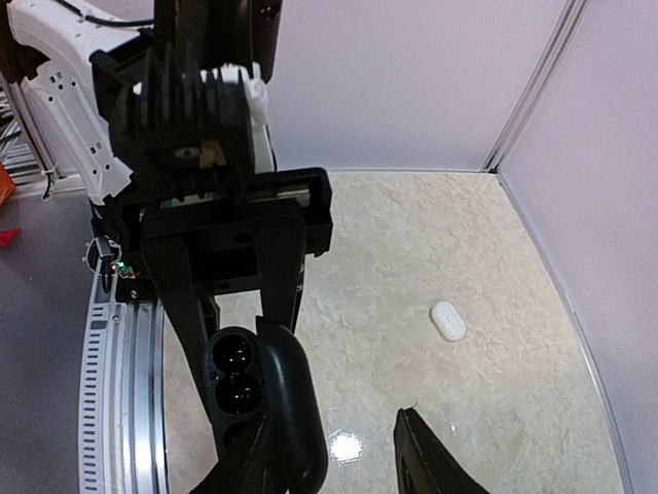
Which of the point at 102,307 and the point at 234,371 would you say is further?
the point at 102,307

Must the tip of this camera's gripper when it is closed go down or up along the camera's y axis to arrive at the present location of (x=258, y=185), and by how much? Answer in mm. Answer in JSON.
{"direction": "up", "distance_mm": 79}

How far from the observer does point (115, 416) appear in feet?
1.205

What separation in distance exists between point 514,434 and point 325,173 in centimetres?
49.9

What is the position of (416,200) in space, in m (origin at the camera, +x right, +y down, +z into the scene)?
(0.170, -0.090, 0.676)

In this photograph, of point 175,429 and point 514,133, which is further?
point 514,133

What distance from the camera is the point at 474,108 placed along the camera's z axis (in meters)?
0.669

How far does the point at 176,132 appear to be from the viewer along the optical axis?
0.072m

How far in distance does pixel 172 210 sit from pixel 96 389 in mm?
410

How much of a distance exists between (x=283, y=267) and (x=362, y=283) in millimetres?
418

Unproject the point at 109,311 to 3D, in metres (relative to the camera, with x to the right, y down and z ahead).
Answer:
(-0.333, 0.099, 0.451)

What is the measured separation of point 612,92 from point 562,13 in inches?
7.50

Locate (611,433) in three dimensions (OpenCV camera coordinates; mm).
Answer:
(507, 339, 427)

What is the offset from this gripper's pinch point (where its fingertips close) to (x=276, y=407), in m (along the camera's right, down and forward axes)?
(-0.017, -0.006, 0.001)

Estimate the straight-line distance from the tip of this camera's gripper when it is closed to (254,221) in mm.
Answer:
85

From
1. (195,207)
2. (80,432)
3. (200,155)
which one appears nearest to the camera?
(200,155)

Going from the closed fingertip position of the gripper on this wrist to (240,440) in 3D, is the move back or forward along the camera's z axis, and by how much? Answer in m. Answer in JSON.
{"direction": "back", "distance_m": 0.020}

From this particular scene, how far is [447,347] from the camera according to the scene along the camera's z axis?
500 millimetres

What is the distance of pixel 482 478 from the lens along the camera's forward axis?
0.384 meters

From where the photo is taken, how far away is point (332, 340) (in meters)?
0.485

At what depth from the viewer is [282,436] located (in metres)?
0.090

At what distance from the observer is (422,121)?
0.679 metres

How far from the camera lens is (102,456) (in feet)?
1.087

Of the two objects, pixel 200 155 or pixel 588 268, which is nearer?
pixel 200 155

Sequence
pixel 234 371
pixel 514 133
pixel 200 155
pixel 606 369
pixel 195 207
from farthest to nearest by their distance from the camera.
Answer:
pixel 514 133 > pixel 606 369 > pixel 195 207 > pixel 234 371 > pixel 200 155

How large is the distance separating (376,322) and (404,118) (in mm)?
408

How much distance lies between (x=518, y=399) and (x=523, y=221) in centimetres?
40.9
